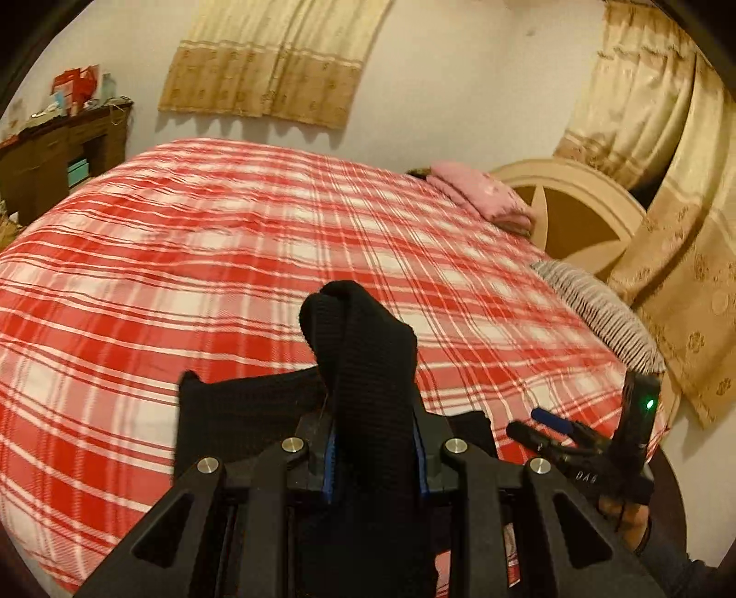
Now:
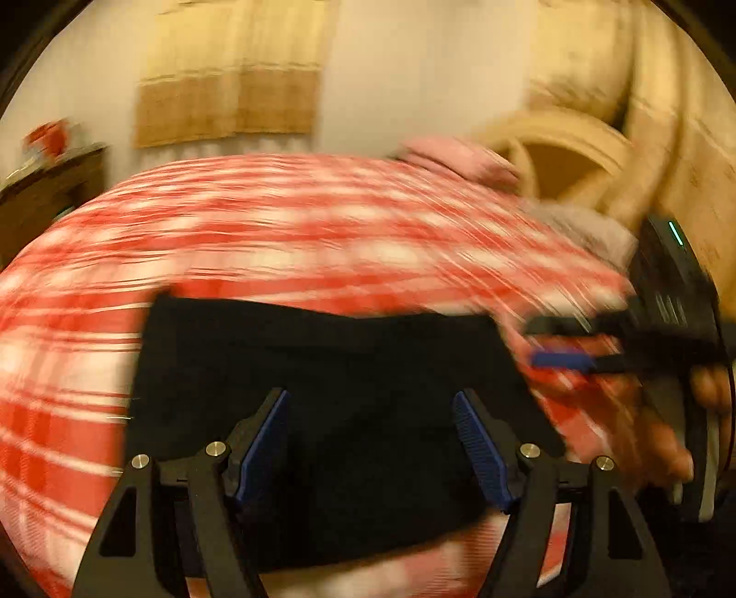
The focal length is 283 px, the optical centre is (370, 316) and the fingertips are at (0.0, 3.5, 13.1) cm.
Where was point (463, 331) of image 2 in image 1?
[464, 429]
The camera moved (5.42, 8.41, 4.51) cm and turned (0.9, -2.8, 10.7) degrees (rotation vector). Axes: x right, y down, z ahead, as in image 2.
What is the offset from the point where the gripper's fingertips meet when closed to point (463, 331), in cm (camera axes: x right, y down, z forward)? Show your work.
Match in image 1: (464, 429)
Lens distortion: too large to triangulate
Depth ≈ 23.5 cm
Right of the camera ≈ 8.0 cm
Down from the camera ≈ 1.3 cm
From the fingertips = (right, down, depth) − fingertips = (8.0, 1.3, 23.5) − (0.0, 3.5, 13.1) = (8.0, -2.2, 10.4) cm
If I closed now, would that point be between the fingertips? no
